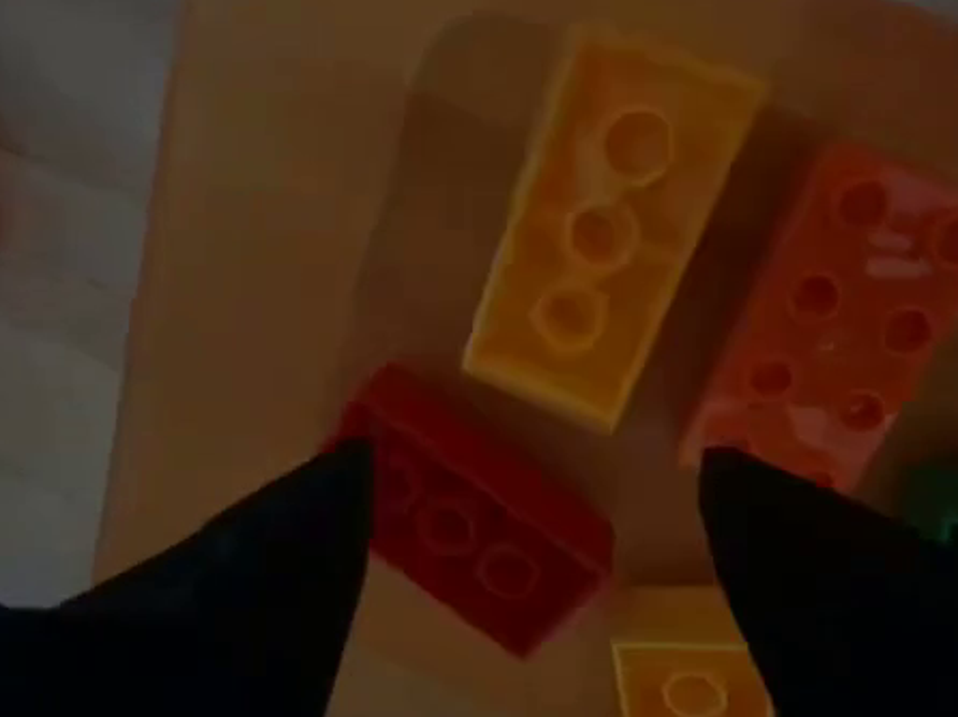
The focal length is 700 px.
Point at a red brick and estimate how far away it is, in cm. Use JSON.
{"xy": [473, 524], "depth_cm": 14.3}
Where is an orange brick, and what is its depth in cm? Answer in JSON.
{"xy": [849, 320], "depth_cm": 11.8}
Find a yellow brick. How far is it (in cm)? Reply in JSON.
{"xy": [613, 224], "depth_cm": 12.2}
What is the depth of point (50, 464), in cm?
20.2
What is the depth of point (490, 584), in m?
0.145
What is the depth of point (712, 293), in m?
0.144
